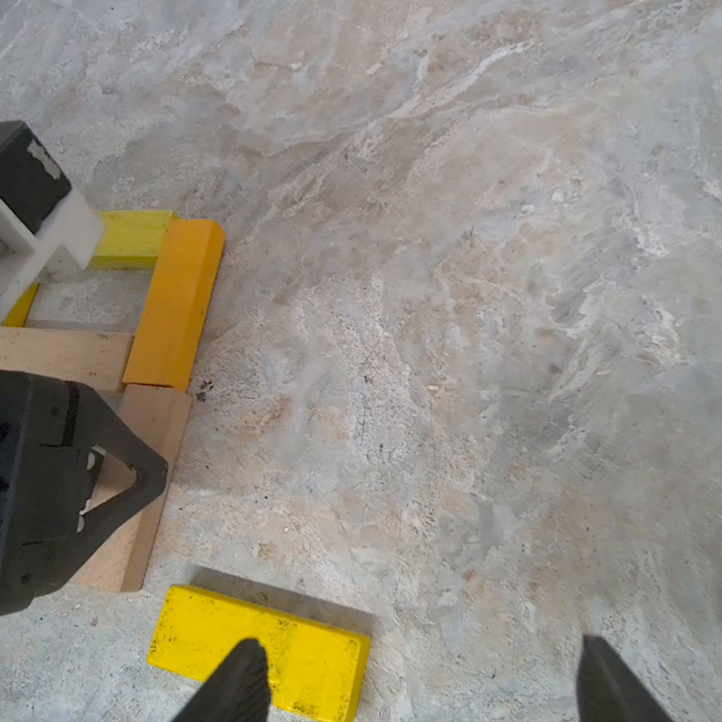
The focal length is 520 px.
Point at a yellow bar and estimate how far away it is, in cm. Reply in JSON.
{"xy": [129, 246], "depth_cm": 30.4}
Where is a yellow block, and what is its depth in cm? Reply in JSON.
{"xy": [315, 655], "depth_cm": 21.1}
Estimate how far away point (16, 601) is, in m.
0.165
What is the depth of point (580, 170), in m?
0.277
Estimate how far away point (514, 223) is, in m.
0.274
